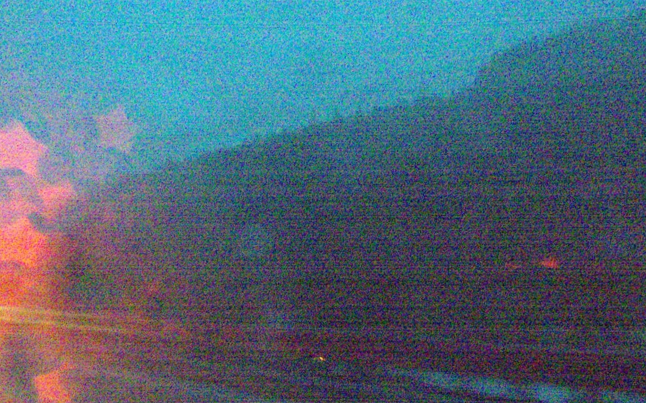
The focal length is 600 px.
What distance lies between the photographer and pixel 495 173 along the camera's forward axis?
190 feet

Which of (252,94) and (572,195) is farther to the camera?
(572,195)

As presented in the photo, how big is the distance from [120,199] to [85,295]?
130 feet

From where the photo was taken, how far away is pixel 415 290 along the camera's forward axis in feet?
77.5

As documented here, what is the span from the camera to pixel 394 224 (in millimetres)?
58779

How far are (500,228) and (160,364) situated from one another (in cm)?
4365

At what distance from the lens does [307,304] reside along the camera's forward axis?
27.2 metres

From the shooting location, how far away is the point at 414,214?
5973 centimetres

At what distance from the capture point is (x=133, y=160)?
2951 millimetres

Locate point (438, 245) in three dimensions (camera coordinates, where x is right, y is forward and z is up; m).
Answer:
(10.20, 53.52, -3.89)

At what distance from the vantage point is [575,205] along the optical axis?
52.5m

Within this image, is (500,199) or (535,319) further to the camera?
(500,199)

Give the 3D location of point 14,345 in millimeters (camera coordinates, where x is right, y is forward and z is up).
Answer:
(-6072, 11344, -2744)

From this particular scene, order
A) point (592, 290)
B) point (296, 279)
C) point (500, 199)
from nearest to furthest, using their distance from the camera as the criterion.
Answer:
point (592, 290)
point (296, 279)
point (500, 199)

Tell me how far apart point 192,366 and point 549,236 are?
131 feet

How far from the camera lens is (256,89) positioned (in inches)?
86.6

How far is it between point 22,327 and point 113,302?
99.7 ft

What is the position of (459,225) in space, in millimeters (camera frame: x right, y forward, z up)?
(14437, 64624, -2546)

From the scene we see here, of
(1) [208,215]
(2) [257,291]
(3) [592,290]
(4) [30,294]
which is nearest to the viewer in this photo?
(1) [208,215]

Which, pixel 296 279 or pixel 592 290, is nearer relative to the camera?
pixel 592 290

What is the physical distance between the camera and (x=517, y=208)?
58.9 meters

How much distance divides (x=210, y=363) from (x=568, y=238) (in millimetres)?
40914

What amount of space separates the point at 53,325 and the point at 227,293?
2312 centimetres
